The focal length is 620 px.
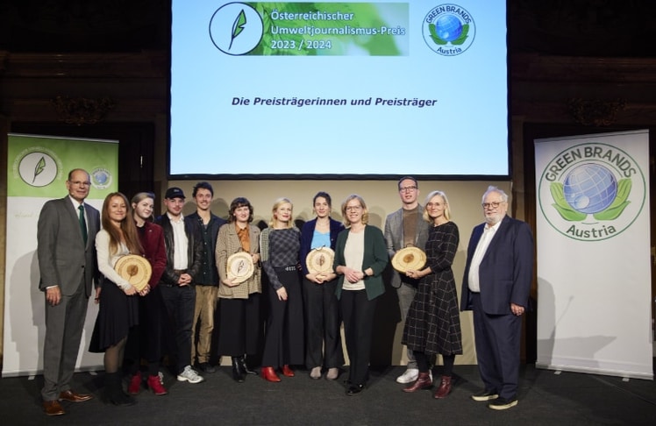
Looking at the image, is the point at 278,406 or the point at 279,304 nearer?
the point at 278,406

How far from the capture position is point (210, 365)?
5133 mm

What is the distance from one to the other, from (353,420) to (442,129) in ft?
9.16

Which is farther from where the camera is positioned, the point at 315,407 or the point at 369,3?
the point at 369,3

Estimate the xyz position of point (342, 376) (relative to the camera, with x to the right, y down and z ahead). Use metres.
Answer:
(0.12, 1.31, 4.94)

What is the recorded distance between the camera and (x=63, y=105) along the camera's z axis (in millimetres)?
5727

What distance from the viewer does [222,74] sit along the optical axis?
17.9ft

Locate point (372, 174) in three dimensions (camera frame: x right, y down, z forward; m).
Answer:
(0.39, -0.34, 5.43)

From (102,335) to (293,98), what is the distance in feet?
8.66

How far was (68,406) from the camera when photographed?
159 inches

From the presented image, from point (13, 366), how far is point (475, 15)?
16.1 ft

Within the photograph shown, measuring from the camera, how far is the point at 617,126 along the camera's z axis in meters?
6.01

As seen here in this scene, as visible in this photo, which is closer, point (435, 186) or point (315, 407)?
point (315, 407)

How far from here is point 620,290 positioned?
16.4 feet

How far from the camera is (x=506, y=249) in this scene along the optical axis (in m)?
3.98

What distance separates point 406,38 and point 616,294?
2.79 m

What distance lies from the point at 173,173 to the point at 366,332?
7.53 feet

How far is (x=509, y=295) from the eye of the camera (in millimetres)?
3961

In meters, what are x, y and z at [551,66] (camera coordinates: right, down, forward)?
(2.14, -1.41, 5.94)

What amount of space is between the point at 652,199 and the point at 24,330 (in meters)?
5.83

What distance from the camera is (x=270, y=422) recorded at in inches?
144
